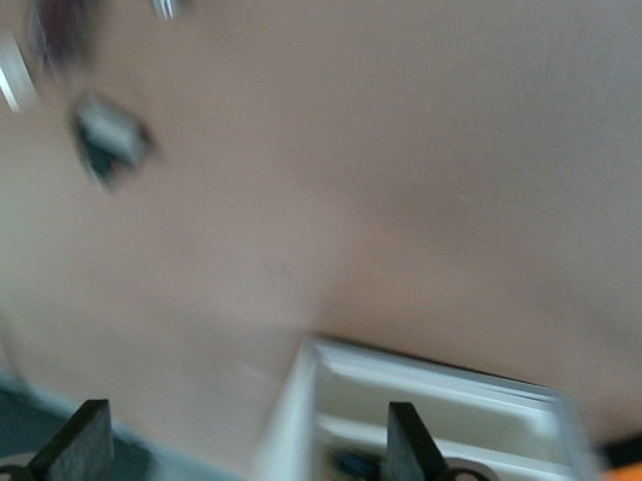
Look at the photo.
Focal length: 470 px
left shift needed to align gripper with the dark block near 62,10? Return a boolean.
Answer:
True
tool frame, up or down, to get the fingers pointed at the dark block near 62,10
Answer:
Up.
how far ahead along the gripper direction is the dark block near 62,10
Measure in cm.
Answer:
Approx. 13.3 cm.
